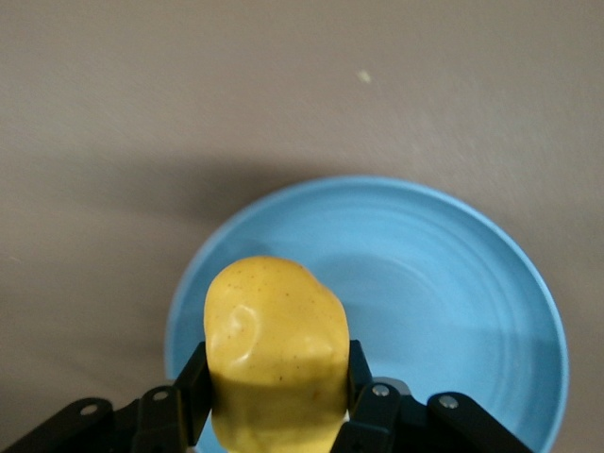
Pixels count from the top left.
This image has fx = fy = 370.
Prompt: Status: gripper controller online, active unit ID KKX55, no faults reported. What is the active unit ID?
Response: The active unit ID is KKX55.

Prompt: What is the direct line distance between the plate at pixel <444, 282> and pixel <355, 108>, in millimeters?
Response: Looks like 99mm.

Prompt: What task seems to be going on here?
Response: The gripper seems to be placing an item on a plate or picking it up from there.

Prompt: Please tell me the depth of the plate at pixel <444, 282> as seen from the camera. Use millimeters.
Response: About 184mm.

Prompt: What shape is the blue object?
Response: The blue object is round.

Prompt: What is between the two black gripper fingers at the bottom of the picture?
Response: It is a smooth, yellow, lumpy object that looks like a potato or a toy food item.

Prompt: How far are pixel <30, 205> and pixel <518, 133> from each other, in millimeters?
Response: 270mm or so.

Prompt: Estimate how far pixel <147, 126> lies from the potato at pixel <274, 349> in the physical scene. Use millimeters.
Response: Close to 143mm.

